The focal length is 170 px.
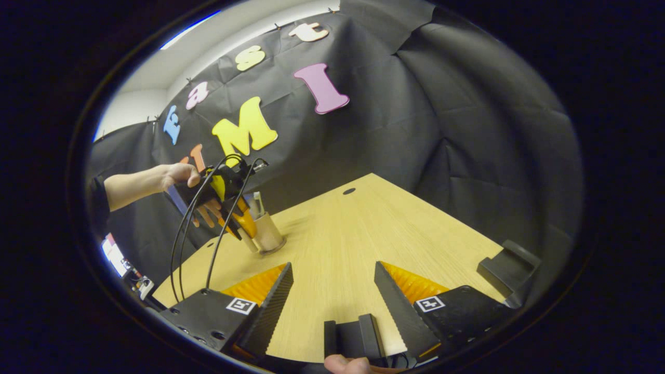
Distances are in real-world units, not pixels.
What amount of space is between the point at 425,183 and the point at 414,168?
10.1cm

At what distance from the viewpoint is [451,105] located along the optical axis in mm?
451

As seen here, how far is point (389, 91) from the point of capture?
592 mm

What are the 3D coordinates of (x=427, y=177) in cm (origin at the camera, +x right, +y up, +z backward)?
(43.4, 7.8, -68.5)

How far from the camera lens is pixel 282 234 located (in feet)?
1.66

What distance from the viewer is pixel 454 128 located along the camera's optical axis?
0.51 m

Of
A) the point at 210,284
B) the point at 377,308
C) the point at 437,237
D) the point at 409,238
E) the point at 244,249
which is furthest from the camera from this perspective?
the point at 244,249

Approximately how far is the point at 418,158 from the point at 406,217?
48.2 centimetres

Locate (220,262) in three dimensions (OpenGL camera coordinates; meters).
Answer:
(-0.417, -0.289, -0.454)

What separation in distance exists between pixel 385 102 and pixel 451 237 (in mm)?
681

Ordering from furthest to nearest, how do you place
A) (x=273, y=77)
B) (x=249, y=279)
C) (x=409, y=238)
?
1. (x=273, y=77)
2. (x=409, y=238)
3. (x=249, y=279)

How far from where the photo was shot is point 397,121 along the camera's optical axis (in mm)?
630

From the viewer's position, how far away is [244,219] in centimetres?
34.6

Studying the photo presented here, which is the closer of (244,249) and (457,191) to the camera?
(244,249)

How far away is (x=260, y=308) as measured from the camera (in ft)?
0.22

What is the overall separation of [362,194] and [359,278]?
0.38m

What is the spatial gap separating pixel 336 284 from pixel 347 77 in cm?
85.0

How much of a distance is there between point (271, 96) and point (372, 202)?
2.380 ft

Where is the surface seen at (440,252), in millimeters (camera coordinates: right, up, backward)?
(145, -92, -179)

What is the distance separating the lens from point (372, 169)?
2.396ft

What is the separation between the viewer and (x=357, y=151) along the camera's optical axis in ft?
2.31

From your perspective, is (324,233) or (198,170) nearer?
(324,233)

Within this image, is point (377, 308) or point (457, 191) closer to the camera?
point (377, 308)
